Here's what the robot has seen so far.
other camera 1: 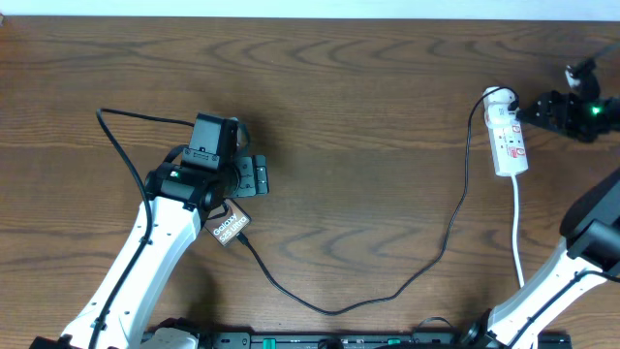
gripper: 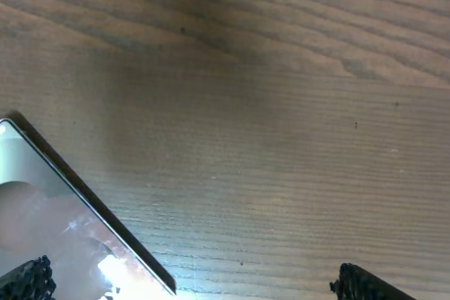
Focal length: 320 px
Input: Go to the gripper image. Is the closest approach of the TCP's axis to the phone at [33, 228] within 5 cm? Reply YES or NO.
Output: NO
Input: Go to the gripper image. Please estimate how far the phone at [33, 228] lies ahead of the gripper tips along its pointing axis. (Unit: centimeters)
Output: 9.4
